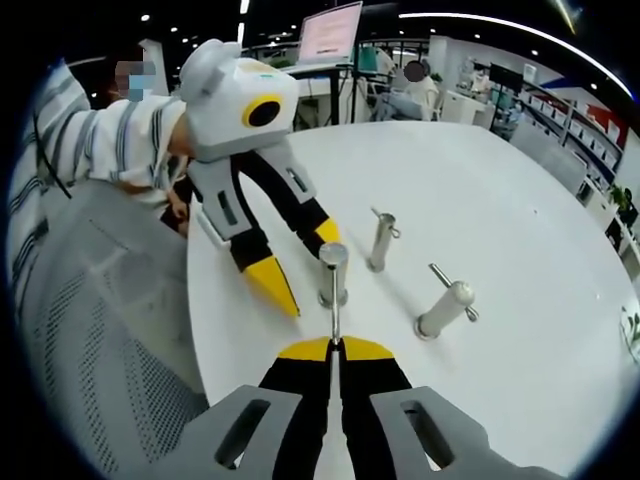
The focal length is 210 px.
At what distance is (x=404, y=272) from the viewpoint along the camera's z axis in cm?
20.3

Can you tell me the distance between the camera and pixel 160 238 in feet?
0.655

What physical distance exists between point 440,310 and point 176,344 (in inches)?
9.21

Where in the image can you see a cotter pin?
(336, 318)

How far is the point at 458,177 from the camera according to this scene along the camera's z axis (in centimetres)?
33.9

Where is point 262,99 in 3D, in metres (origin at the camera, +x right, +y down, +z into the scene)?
(-0.038, -0.083, 0.096)

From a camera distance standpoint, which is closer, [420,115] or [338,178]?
[338,178]

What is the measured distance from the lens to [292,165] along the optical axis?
167 millimetres

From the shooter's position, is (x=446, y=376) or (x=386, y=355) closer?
(x=386, y=355)

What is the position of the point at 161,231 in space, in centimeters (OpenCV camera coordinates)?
(-21.2, -1.7, 20.5)

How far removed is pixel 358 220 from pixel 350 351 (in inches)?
7.12

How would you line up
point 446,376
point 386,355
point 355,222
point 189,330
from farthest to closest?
1. point 355,222
2. point 189,330
3. point 446,376
4. point 386,355

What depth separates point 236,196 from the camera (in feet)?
0.432

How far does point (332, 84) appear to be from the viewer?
2.134ft

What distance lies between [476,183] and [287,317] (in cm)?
40.2

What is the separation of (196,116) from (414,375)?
0.238 m

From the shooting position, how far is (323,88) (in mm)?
1663

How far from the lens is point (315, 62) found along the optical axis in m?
0.533
